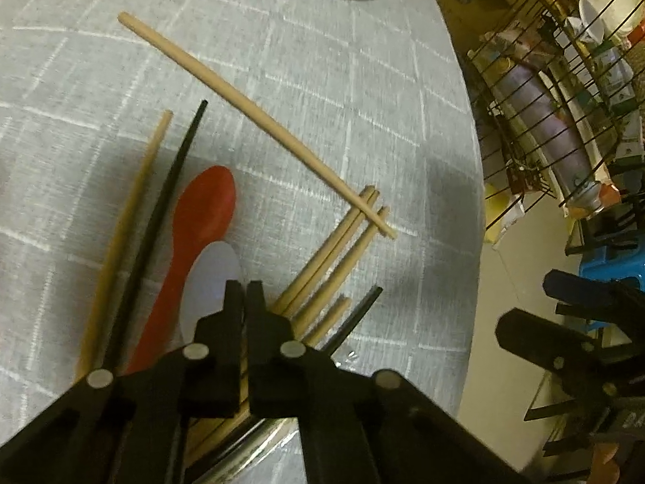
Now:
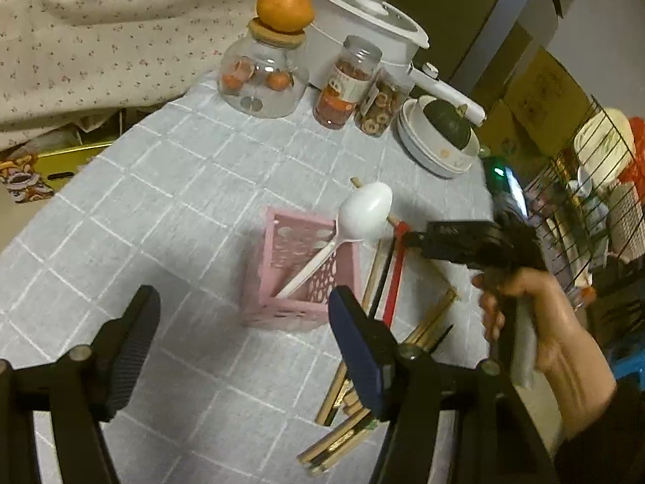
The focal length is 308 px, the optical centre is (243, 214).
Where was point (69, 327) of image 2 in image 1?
out of view
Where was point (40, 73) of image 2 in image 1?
out of view
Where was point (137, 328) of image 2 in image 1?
on the gripper
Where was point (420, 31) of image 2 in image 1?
out of view
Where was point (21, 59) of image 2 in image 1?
out of view
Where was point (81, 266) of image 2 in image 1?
out of view
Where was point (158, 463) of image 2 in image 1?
out of view
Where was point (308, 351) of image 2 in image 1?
[8, 385]
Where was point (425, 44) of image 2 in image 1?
out of view
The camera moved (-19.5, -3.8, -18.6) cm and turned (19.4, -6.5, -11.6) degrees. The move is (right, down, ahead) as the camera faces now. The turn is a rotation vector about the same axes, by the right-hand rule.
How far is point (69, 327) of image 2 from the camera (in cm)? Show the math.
In image 1: out of view, so can't triangulate
Estimated depth ~ 23.8 cm
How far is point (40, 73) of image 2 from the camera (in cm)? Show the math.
In image 1: out of view, so can't triangulate
Estimated depth ~ 42.0 cm
